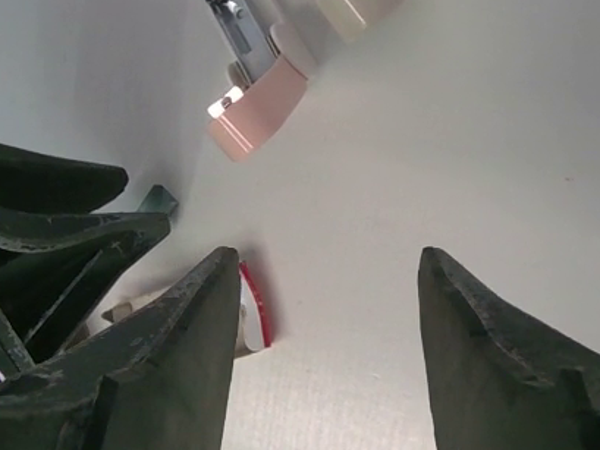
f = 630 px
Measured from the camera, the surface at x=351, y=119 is 0.244 meters away.
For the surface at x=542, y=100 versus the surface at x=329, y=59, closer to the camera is the surface at x=542, y=100.
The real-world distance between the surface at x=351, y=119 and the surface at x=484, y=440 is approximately 0.173 meters.
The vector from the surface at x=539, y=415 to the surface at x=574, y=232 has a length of 0.159 meters.
